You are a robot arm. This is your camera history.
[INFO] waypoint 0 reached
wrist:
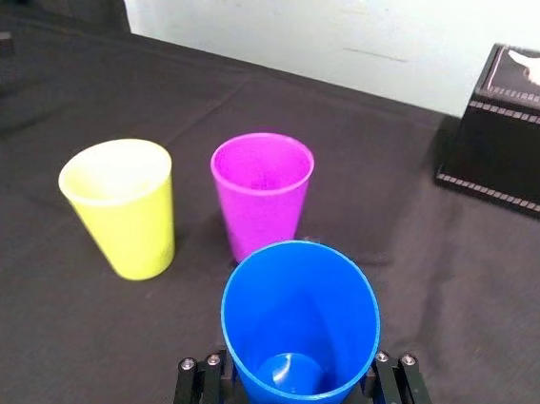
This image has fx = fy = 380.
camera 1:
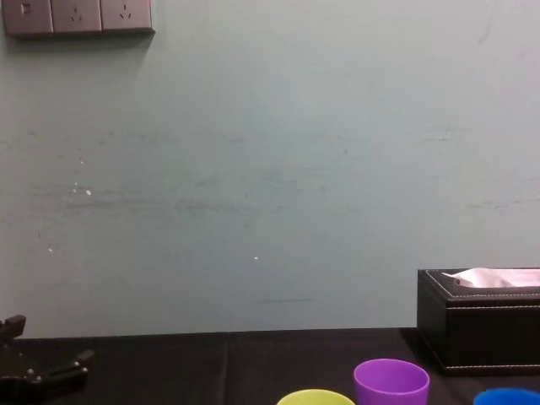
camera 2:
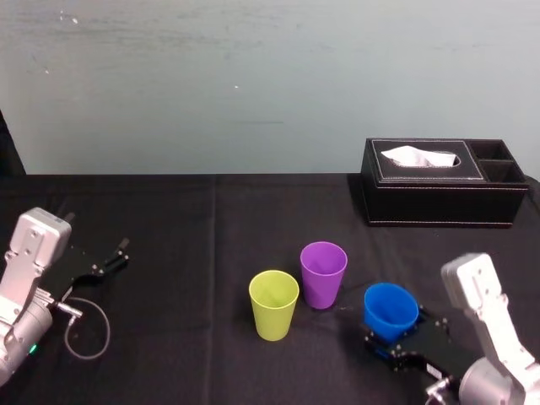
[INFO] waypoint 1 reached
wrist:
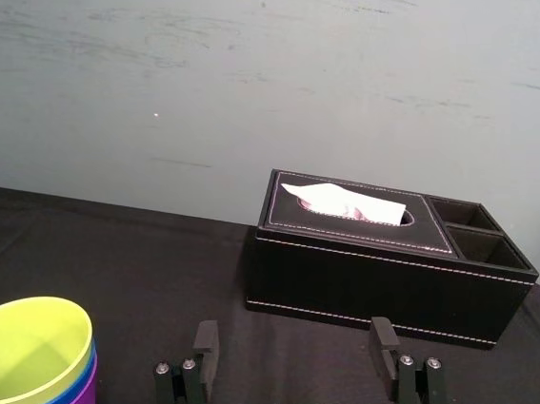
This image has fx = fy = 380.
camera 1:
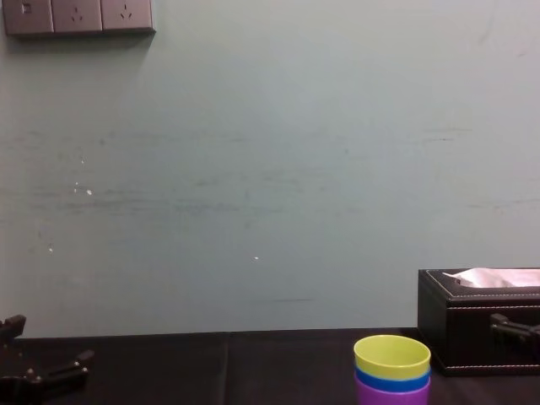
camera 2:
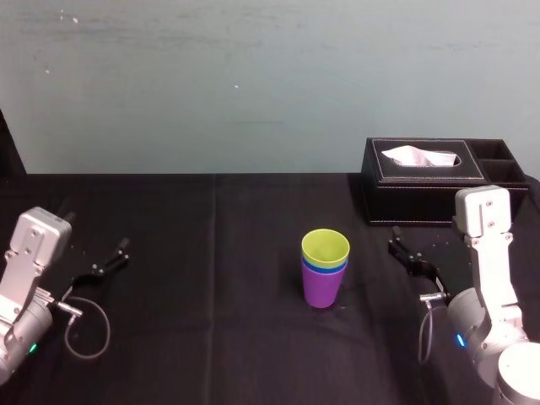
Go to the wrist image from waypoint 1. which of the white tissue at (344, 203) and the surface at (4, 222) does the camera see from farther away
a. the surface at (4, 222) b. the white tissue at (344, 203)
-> a
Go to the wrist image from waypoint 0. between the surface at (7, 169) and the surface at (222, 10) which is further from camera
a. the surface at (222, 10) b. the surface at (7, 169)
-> a
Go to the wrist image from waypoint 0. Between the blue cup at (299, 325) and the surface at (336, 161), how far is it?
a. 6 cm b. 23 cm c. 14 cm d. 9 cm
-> b
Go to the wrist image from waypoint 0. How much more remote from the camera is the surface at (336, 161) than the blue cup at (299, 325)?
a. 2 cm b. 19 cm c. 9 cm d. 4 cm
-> b
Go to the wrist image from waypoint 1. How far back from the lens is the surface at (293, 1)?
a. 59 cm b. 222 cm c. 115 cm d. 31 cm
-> a
